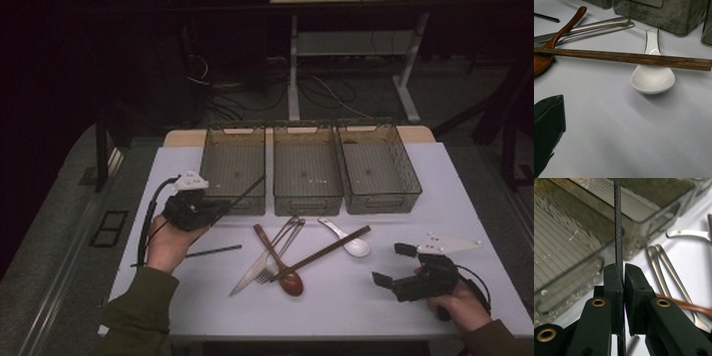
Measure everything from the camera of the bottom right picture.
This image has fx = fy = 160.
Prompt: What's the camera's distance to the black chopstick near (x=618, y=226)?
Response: 0.124 metres

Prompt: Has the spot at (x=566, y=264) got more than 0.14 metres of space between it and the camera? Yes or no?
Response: Yes

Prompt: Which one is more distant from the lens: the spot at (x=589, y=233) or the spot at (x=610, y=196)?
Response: The spot at (x=610, y=196)

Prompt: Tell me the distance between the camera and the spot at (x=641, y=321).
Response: 0.081 metres

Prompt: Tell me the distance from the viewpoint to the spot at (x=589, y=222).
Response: 0.219 metres

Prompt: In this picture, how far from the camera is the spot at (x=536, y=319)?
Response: 0.150 metres

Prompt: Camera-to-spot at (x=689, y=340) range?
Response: 0.053 metres

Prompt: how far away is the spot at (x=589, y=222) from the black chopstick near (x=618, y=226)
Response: 0.109 metres

